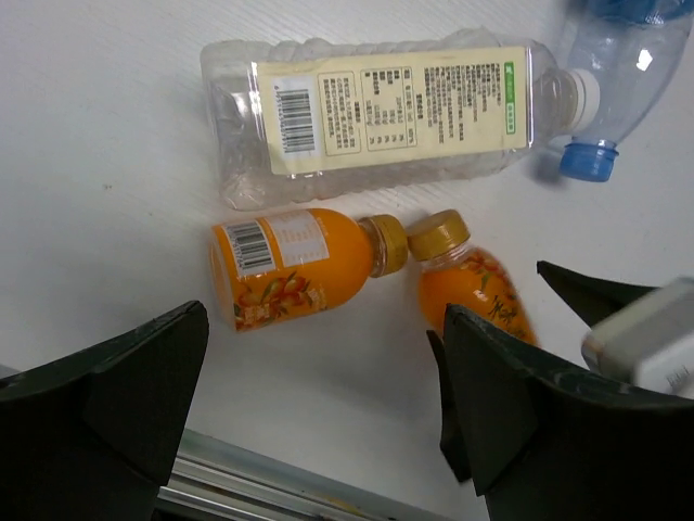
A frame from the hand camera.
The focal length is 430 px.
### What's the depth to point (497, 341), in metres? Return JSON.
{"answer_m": 0.103}

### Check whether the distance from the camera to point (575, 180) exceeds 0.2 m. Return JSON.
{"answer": true}

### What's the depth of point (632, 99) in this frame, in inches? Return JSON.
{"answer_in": 10.6}

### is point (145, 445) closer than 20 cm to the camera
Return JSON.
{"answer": true}

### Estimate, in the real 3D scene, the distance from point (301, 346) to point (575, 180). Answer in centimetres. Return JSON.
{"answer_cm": 24.4}

